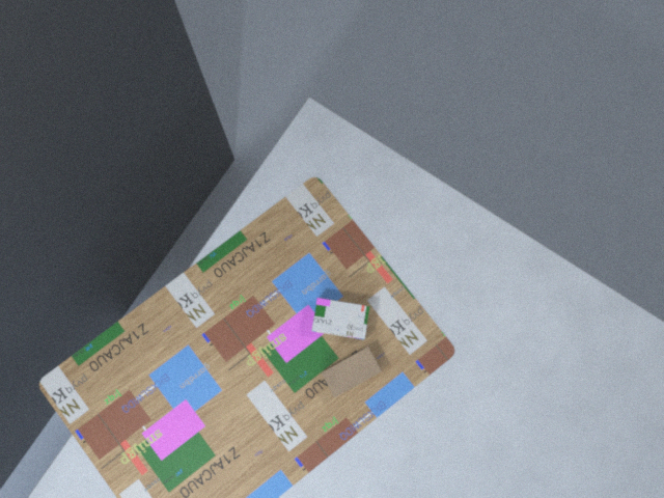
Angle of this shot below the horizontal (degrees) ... 80
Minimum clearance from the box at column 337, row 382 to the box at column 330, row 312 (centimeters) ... 1.2
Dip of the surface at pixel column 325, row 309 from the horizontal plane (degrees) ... 0
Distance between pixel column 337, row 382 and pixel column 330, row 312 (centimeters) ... 10.3
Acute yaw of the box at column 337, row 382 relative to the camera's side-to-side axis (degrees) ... 29
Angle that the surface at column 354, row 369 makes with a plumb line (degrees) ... 90
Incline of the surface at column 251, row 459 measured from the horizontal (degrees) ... 0
